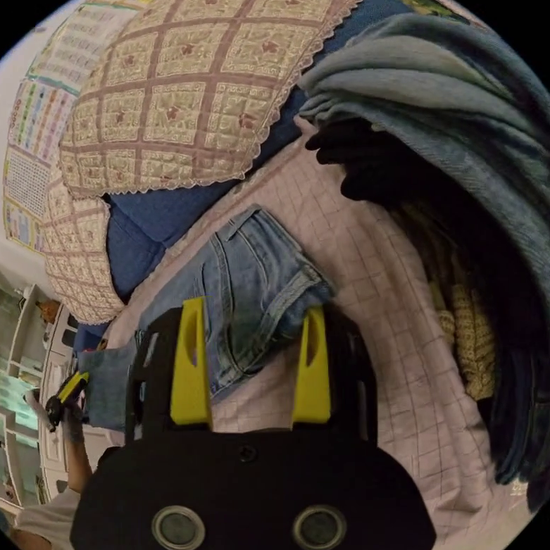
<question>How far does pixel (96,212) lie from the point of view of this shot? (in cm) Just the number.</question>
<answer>62.7</answer>
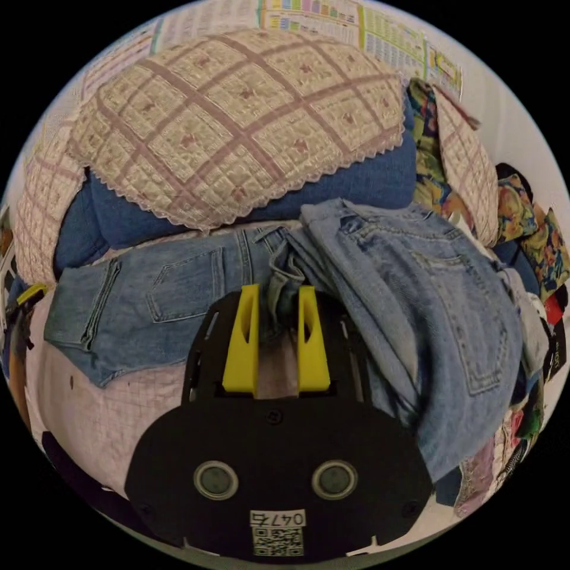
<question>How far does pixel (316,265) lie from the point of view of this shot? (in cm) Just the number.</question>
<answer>22.5</answer>
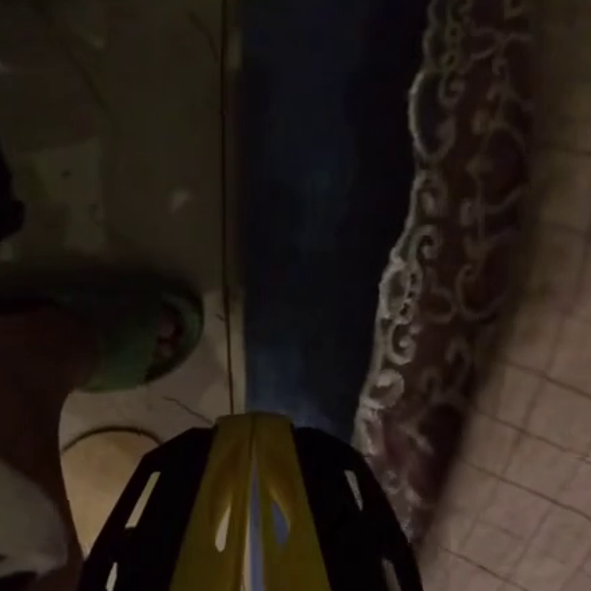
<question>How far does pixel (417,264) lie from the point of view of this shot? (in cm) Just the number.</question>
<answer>27.0</answer>
